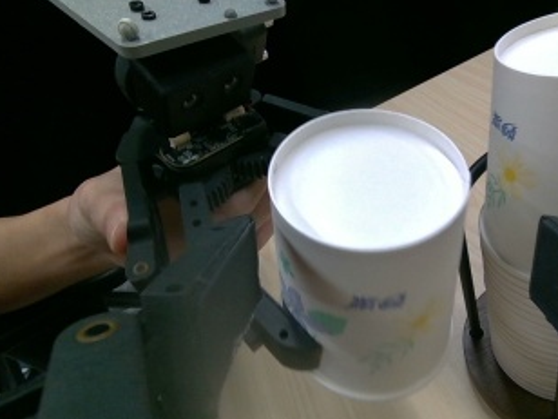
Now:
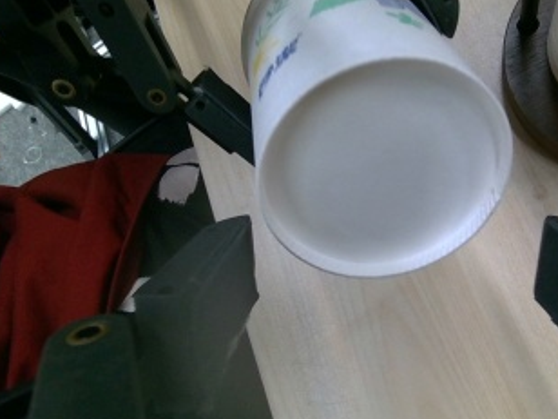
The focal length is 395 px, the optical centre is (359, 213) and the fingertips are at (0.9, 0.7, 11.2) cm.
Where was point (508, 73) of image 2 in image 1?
[470, 367]
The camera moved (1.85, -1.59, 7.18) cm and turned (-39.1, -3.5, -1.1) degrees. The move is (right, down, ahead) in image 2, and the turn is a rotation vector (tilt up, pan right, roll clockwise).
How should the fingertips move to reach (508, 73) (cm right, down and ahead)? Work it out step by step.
Same point in image 1: (470, 367)
Lens distortion: small, but the shift is too small to rely on once the turn is undone
Estimated depth: about 16.2 cm
Right of the camera = (x - centre x) * depth / focal length = (508 - 359) * 16.2 / 395 = 6.1 cm
Down from the camera = (y - centre y) * depth / focal length = (73 - 213) * 16.2 / 395 = -5.7 cm
From the fingertips = (right, down, depth) - fingertips = (6.1, -5.7, 16.2) - (0.9, 0.7, 11.2) = (5.2, -6.4, 5.0) cm
Between the fingers? no
